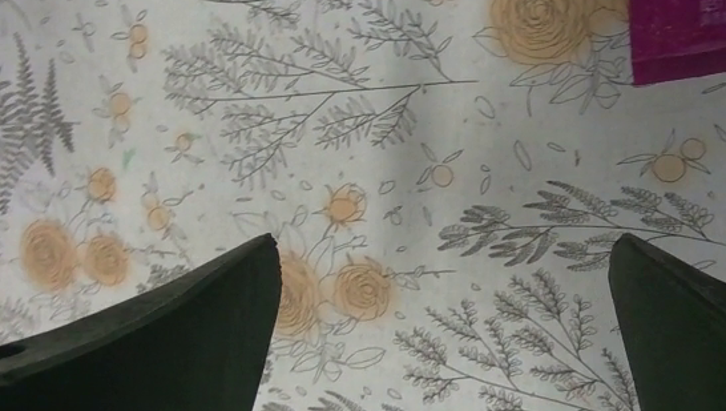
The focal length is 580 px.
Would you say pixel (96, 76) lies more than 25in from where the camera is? Nope.
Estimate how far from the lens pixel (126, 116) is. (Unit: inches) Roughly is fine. Roughly 12in from the viewpoint.
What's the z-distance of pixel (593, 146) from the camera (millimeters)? The camera is 211mm from pixel (593, 146).
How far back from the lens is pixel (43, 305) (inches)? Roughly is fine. 14in, roughly.
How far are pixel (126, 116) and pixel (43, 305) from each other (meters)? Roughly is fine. It comes to 0.12m.
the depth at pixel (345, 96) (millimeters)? Depth: 252mm.
